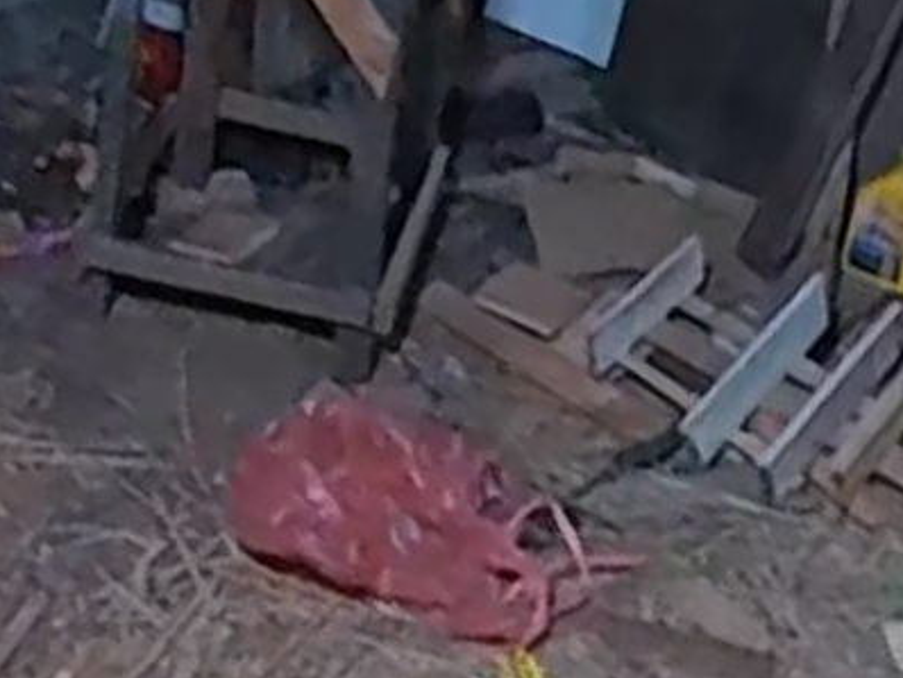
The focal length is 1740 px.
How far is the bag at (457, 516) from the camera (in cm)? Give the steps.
Endpoints: (241, 449), (593, 588)
True span ≈ 39.7 cm
Span in the image = sqrt((593 - 241)^2 + (588 - 449)^2) = 378 px
Distance from the camera = focal length * true span / span in the image = 1740 * 39.7 / 378 = 182.7 cm
